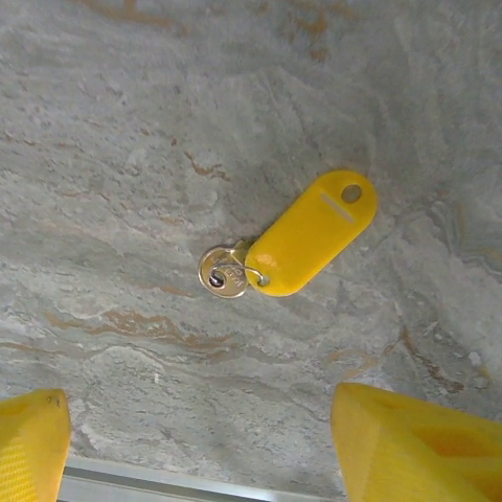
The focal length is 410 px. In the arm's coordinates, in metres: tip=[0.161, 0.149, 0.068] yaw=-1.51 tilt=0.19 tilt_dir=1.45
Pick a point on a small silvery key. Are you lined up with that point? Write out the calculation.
Small silvery key: pixel (223, 272)
Going straight down, the gripper lands at: (227, 291)
Error right in the picture ≈ -0.003 m
Error up in the picture ≈ 0.007 m
Picture right, in the arm's axes = (cos(yaw), sin(yaw)) = (cos(-1.51), sin(-1.51)) = (0.061, -0.998)
Picture up, in the arm's axes = (-sin(yaw), cos(yaw)) = (0.998, 0.061)
Move = error right × picture right + error up × picture up = -0.003 × (0.061, -0.998) + 0.007 × (0.998, 0.061) = (0.007, 0.003) m
Goal = tip + move = (0.161, 0.149) + (0.007, 0.003) = (0.168, 0.152) m
Length of the move = √(0.007² + 0.003²) = 0.008 m
Lined up (within 0.02 m)? 0.008 < 0.02, so yes
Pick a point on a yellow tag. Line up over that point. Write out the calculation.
Yellow tag: pixel (312, 232)
Going straight down, the gripper lands at: (227, 291)
Error right in the picture ≈ 0.026 m
Error up in the picture ≈ 0.023 m
Picture right, in the arm's axes = (cos(yaw), sin(yaw)) = (cos(-1.51), sin(-1.51)) = (0.061, -0.998)
Picture up, in the arm's axes = (-sin(yaw), cos(yaw)) = (0.998, 0.061)
Move = error right × picture right + error up × picture up = 0.026 × (0.061, -0.998) + 0.023 × (0.998, 0.061) = (0.025, -0.025) m
Goal = tip + move = (0.161, 0.149) + (0.025, -0.025) = (0.186, 0.124) m
Length of the move = √(0.025² + (-0.025)²) = 0.035 m
Already lined up (within 0.02 m)? 0.035 ≥ 0.02, so no
